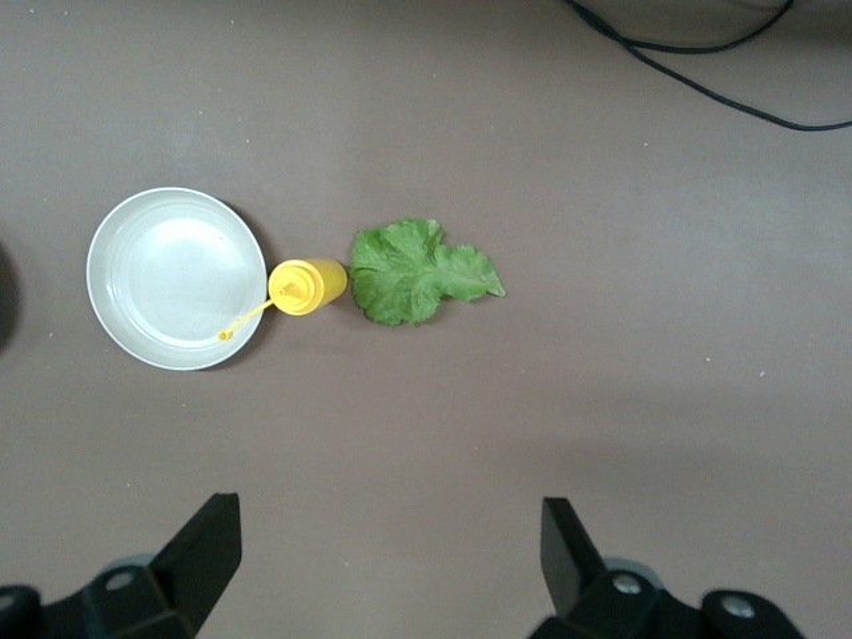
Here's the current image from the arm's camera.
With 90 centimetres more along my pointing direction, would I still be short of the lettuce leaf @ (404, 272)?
No

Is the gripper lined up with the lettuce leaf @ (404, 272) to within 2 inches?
No

